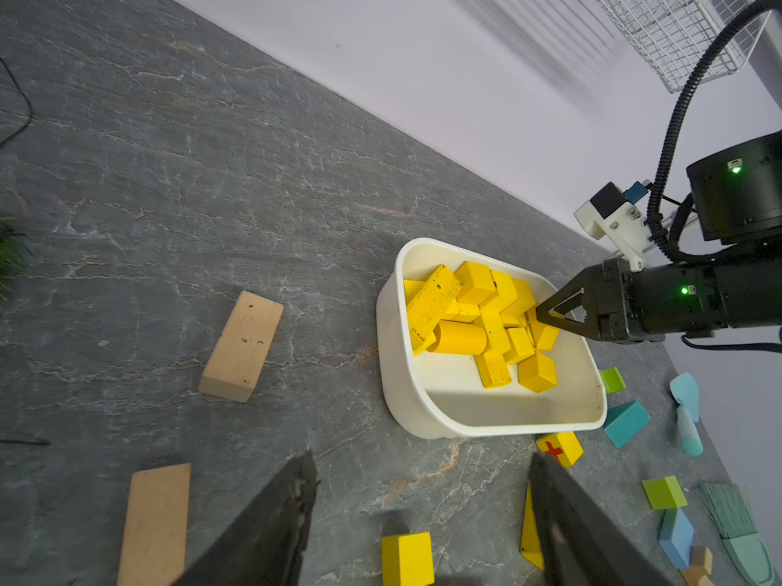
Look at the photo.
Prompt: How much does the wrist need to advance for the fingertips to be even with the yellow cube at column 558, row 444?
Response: Estimated 16.6cm.

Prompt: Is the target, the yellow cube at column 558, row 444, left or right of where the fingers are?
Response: Right, no doubt.

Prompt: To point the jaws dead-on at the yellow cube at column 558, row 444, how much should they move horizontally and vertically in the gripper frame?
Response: Move 14.4cm right and 19.1cm down.

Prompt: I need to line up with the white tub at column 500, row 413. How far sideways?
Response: 8.7cm right, more or less.

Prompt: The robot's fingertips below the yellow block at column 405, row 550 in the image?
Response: No.

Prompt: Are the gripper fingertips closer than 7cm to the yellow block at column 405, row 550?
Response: No.

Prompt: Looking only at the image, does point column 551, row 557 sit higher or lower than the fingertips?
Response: In the image, point column 551, row 557 appears lower than the fingertips.

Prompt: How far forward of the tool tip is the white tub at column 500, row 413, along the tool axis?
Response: About 18.3cm, forward only.

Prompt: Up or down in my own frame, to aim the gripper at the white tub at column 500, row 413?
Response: Move down.

